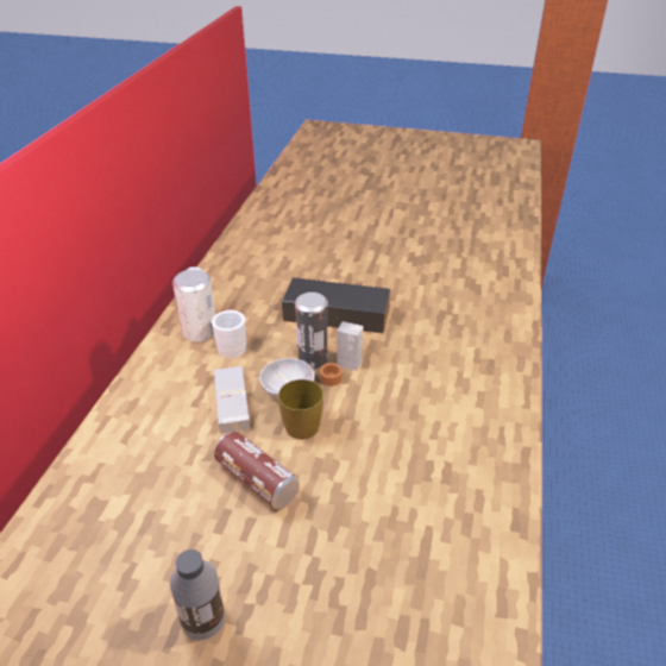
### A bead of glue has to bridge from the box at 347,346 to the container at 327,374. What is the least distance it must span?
0.016 m

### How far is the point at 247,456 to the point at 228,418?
0.116 m

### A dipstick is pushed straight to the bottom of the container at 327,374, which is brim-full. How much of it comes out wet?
0.017 m

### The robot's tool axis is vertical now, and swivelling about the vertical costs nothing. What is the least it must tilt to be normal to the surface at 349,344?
90 degrees

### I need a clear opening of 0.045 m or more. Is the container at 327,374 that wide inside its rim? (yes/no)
no

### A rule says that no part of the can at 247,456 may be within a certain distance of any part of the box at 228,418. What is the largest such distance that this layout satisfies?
0.037 m

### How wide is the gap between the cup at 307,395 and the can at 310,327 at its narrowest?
0.100 m

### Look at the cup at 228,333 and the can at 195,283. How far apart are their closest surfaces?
0.022 m

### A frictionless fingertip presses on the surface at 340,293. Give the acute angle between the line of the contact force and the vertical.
0 degrees

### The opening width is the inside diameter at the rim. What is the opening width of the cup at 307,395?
0.067 m

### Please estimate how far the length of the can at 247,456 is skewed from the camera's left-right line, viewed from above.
43 degrees

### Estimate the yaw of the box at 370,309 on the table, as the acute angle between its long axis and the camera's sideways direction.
12 degrees

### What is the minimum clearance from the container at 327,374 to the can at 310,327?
0.012 m

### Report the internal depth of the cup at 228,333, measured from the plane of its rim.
0.061 m

